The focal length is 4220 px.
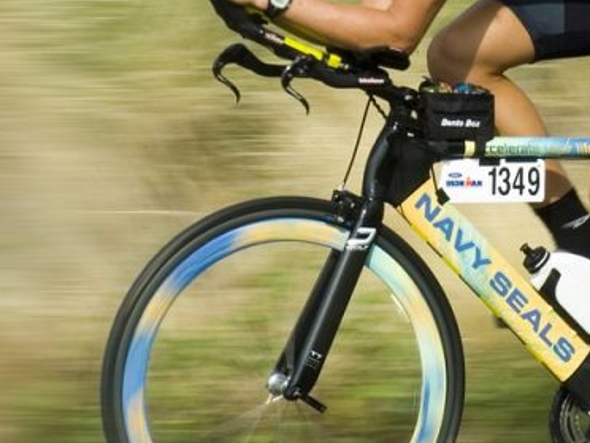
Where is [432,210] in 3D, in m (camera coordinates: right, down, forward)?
(0.35, -0.03, 10.78)

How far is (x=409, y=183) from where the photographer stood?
10734 mm

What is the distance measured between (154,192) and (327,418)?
16.3 feet

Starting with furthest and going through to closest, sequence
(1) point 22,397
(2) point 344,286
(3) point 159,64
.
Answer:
1. (3) point 159,64
2. (1) point 22,397
3. (2) point 344,286

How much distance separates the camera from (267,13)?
1007 centimetres

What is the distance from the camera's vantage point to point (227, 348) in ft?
35.7

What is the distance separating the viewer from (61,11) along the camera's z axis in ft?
53.8

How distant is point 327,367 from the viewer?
35.5ft

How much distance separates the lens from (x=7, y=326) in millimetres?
14420

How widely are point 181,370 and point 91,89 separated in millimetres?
5445

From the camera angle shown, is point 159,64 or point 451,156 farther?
point 159,64

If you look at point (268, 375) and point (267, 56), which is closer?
point (268, 375)

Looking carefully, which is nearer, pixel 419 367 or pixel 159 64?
pixel 419 367

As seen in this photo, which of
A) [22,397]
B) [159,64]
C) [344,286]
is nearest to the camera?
[344,286]

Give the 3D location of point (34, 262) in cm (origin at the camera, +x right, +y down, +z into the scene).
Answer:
(-94, 15, 1517)

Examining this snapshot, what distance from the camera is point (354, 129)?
16.2 m

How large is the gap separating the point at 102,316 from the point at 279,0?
474 centimetres

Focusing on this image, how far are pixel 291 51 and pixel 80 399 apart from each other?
10.8 ft

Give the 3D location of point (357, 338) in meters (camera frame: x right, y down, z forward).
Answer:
(0.16, 0.31, 11.01)

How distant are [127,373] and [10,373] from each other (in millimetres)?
3687

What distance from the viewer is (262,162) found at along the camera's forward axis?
52.5 feet

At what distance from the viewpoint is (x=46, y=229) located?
1532 centimetres

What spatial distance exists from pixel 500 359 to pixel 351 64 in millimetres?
3536
